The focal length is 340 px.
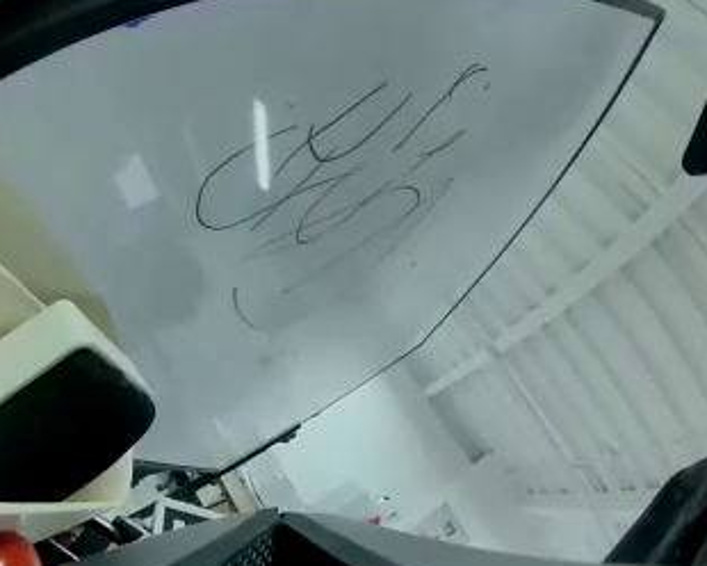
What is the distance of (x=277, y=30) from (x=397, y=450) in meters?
3.679

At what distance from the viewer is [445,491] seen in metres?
3.011

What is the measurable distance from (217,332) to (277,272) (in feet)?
0.297

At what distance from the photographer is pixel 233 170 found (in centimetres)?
20.0

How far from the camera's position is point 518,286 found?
231.1 centimetres

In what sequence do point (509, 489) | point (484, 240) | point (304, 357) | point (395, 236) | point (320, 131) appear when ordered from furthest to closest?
1. point (509, 489)
2. point (484, 240)
3. point (304, 357)
4. point (395, 236)
5. point (320, 131)

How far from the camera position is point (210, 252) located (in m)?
0.240

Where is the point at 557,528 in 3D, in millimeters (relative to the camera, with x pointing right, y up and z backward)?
(2138, -2296, -2752)

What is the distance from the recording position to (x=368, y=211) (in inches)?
13.37

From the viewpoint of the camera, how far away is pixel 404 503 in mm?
2968

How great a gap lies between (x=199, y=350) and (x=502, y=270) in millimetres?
2361

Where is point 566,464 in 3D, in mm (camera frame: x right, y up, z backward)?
(1823, -1410, -2473)

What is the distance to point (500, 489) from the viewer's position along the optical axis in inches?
122.76

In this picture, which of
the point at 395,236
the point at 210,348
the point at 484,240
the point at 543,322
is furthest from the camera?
the point at 543,322

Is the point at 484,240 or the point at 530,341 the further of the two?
the point at 530,341

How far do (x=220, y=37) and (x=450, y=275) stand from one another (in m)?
0.679

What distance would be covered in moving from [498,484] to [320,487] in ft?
6.028

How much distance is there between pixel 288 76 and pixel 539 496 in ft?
12.628

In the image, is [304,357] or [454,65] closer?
[454,65]

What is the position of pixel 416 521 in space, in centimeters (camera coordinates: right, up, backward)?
(67.6, -220.1, -280.9)

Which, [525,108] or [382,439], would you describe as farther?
[382,439]

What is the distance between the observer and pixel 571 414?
2298mm

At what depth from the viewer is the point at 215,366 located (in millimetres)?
389
